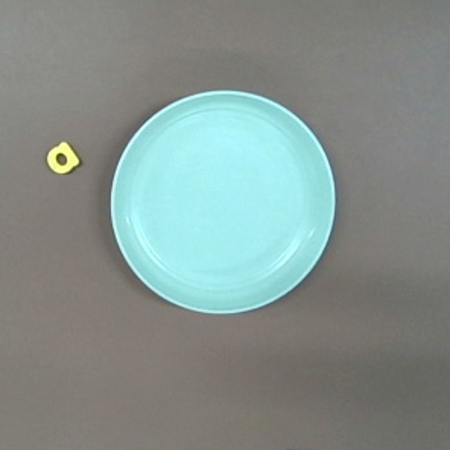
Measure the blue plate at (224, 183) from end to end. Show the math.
Real size ≈ 19.9 cm
Endpoints: (111, 202), (335, 202)
Size in the image = 335 - 111 = 224 px
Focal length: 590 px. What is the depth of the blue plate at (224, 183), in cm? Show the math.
Depth = focal length * real size / size in the image = 590 * 19.9 / 224 = 52.4 cm
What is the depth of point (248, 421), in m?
0.588
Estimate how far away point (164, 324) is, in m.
0.571
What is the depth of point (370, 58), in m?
0.518
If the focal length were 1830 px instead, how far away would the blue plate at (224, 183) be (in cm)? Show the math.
Depth = focal length * real size / size in the image = 1830 * 19.9 / 224 = 162.6 cm
